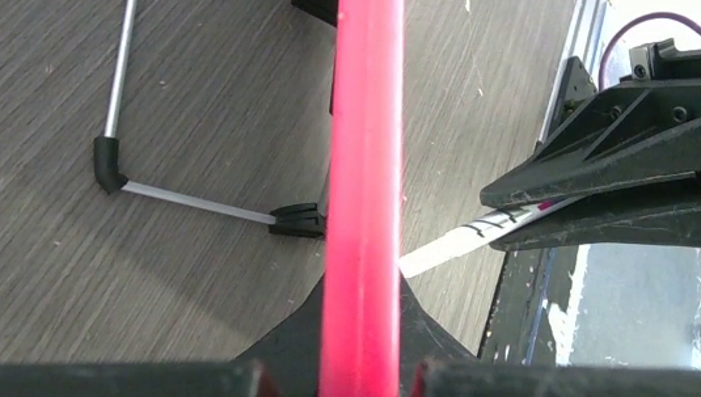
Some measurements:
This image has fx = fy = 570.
The distance from the camera to the point at (526,88) is 22.8 inches.
The point at (349,144) lies at roughly 2.6 inches from the camera.
Checking the point at (416,85) against the point at (642,83), the farther from the camera turns out to be the point at (416,85).
In this image, the depth of the point at (136,233) is roughly 10.6 inches.
The point at (1,131) lies at roughly 9.4 inches from the camera.
From the point at (642,83) to the point at (680,273) it is 28.3 inches.
